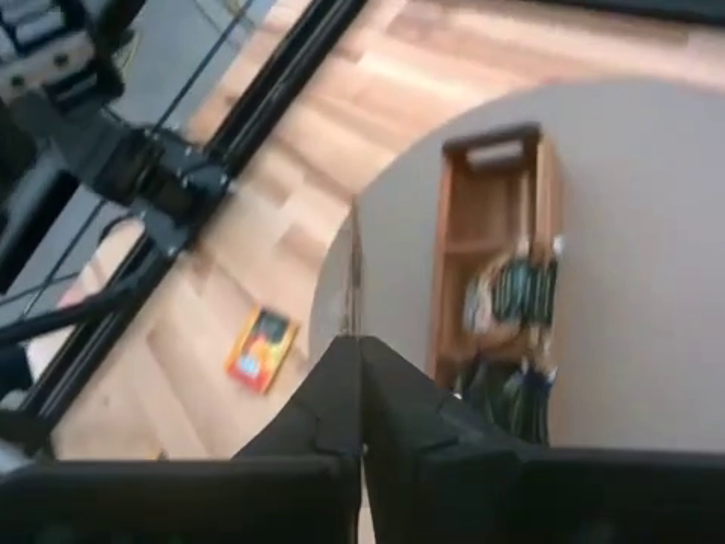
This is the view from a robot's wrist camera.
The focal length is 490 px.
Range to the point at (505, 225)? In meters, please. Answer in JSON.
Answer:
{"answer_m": 0.394}
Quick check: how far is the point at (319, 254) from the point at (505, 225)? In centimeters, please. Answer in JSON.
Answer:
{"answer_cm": 18.1}
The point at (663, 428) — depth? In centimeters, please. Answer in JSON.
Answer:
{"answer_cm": 30.5}
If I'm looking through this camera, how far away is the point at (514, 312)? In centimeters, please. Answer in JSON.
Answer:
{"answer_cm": 30.8}
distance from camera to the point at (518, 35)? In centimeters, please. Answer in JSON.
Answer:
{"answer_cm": 46.6}
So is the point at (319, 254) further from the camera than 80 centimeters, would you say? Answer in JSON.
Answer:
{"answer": false}
